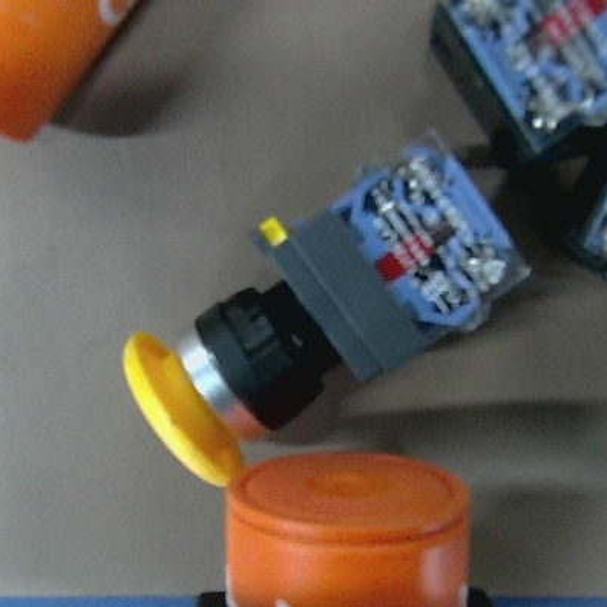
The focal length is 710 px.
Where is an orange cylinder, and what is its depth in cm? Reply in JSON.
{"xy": [348, 543], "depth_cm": 11.7}
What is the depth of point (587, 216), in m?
0.13
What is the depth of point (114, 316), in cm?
16.9
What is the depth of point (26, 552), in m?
0.18
